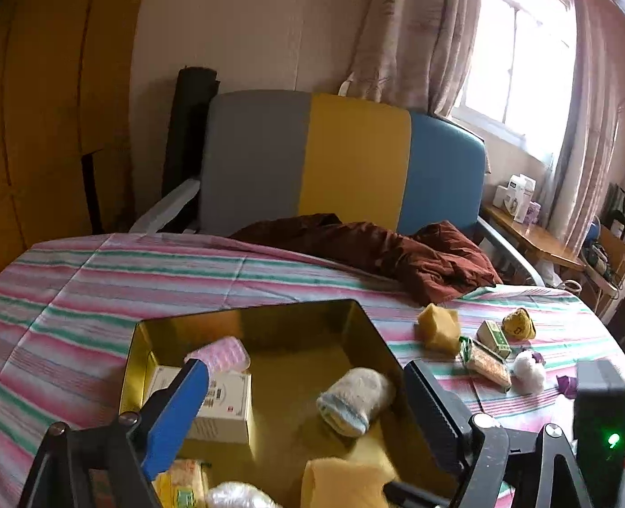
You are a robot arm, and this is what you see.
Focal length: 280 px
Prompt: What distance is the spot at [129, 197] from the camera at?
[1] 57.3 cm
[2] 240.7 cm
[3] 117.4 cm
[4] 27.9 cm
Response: 3

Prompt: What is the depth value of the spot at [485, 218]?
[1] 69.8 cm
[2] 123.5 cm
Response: 2

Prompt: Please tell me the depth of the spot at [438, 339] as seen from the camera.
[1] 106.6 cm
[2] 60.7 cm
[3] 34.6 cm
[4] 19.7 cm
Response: 3

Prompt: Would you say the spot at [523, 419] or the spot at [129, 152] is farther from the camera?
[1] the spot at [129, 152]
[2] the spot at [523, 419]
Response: 1

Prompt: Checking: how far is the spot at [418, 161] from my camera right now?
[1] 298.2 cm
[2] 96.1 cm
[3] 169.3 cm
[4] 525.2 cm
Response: 2

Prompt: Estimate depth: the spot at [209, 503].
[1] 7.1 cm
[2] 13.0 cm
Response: 2

